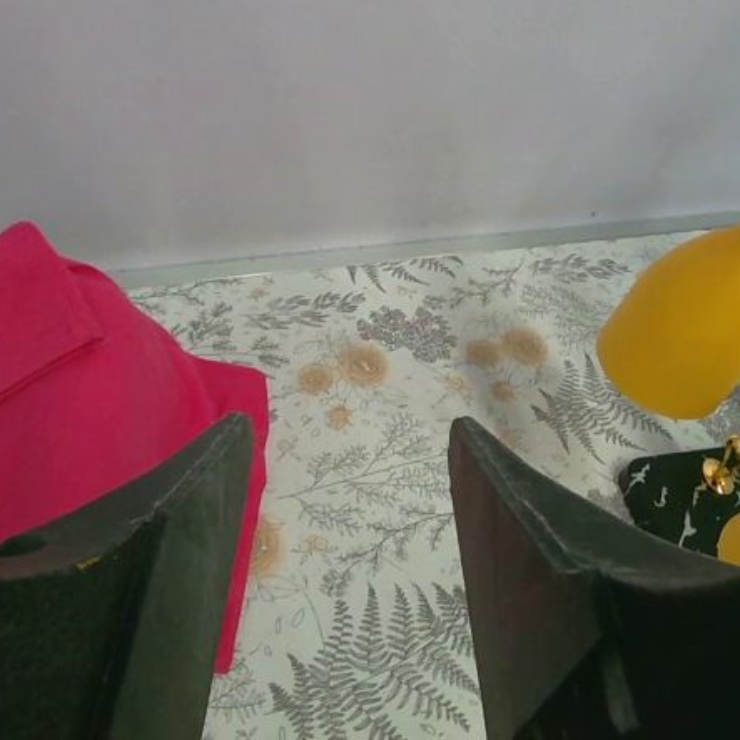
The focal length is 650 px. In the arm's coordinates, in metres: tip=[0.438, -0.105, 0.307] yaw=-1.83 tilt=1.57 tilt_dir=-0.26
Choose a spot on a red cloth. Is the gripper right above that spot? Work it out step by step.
Red cloth: at (7, 390)
Where the gripper would land: (264, 700)
Error right in the picture ≈ -0.153 m
Error up in the picture ≈ 0.121 m
Picture right, in the arm's axes = (cos(yaw), sin(yaw)) = (cos(-1.83), sin(-1.83)) = (-0.256, -0.967)
Picture up, in the arm's axes = (-sin(yaw), cos(yaw)) = (0.967, -0.256)
Move = error right × picture right + error up × picture up = -0.153 × (-0.256, -0.967) + 0.121 × (0.967, -0.256) = (0.156, 0.117) m
New position = tip + move = (0.438, -0.105) + (0.156, 0.117) = (0.594, 0.012) m
Length of the move = √(0.156² + 0.117²) = 0.195 m
Lined up (within 0.02 m)? 0.195 ≥ 0.02, so no
